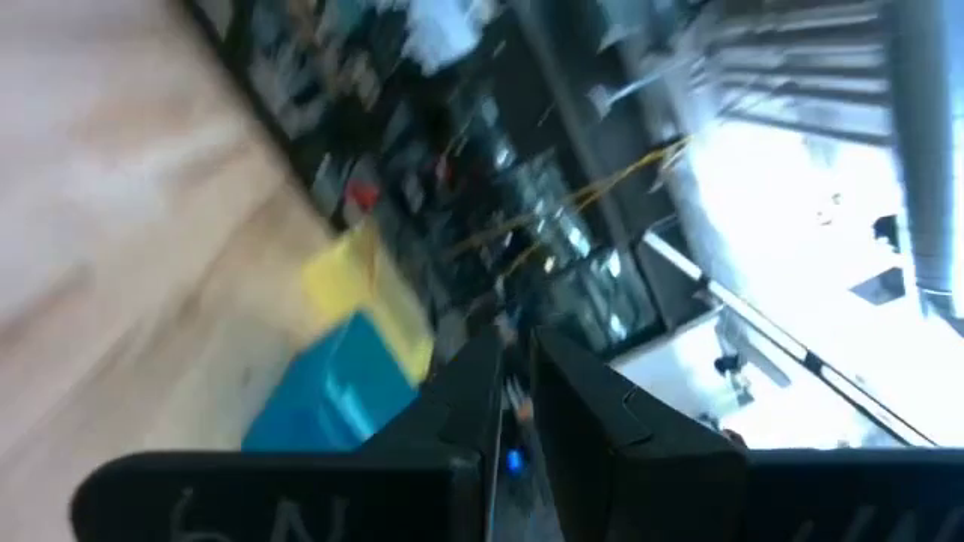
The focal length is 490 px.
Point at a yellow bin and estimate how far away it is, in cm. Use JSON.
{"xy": [353, 279], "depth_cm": 53.9}
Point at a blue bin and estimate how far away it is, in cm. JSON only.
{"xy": [342, 392], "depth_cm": 48.2}
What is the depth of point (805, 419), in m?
3.11
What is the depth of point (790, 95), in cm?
284.9
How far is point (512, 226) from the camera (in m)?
3.95
